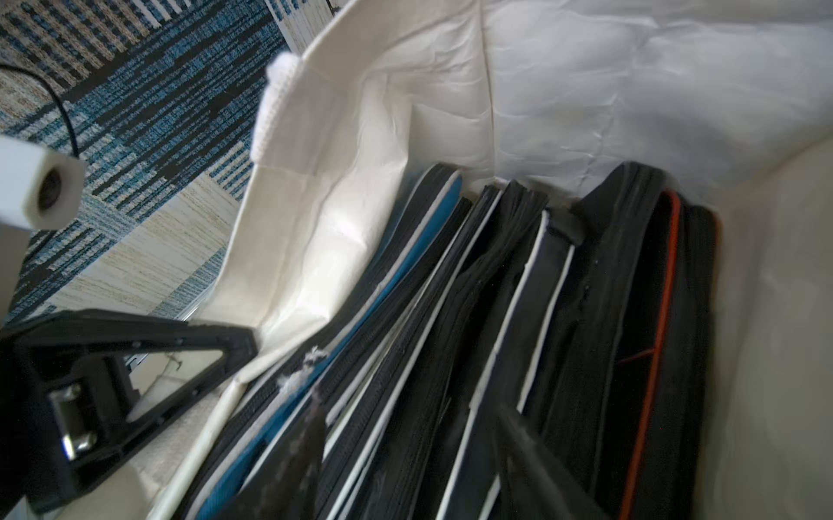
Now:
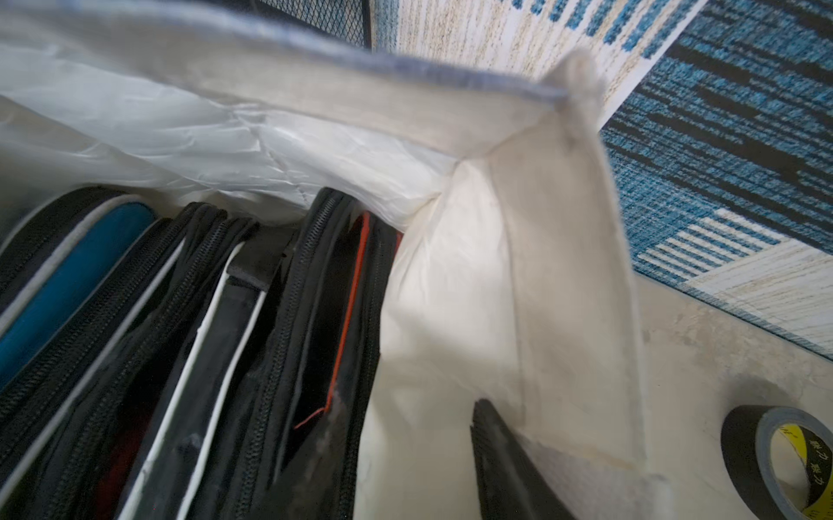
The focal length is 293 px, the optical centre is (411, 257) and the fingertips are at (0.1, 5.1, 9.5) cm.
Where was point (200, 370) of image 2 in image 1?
[529, 293]
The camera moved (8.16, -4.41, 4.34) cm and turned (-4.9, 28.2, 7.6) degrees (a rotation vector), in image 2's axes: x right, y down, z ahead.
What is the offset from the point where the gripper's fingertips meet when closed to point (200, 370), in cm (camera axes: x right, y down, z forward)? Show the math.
Same point in image 1: (529, 293)
Lens distortion: small
With the camera's turn undone = (529, 293) rotated by (4.9, -28.2, -7.6) degrees = (381, 260)
Shift in x = 381 - 200 = 181 px
Pixels from centre = 381 - 411 = -30 px
Depth = (focal length · move right - pixels from centre · move ahead) / shift = (293 · 8.16 - (-30) · 4.34) / 181 = (2390.88 - (-130.2)) / 181 = 2521.08 / 181 = 13.9 cm
Right of the camera ≈ -10.1 cm
Down from the camera ≈ 5.0 cm
From the fingertips = (right, down, depth) - fingertips = (-10.1, 5.0, 13.9) - (0.1, 5.1, 9.5) = (-10.2, -0.1, 4.4) cm
Between the fingers? no
